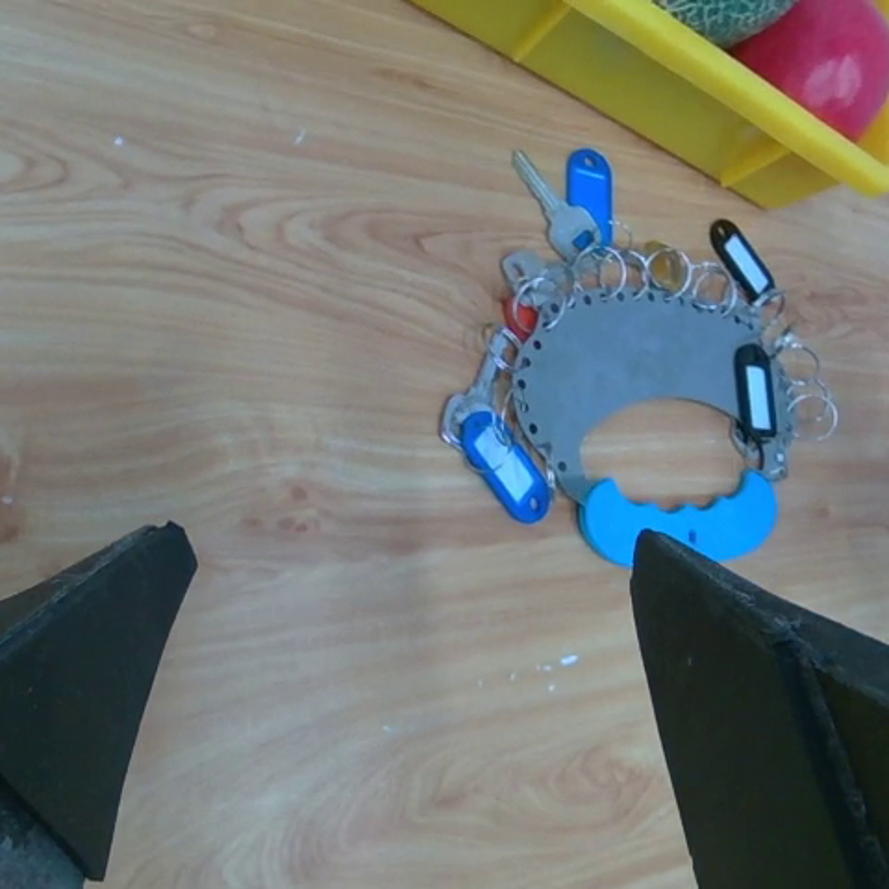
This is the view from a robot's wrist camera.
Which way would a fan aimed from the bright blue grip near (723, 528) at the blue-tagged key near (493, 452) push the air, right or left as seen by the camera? left
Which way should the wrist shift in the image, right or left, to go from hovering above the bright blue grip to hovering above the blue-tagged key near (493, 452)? left
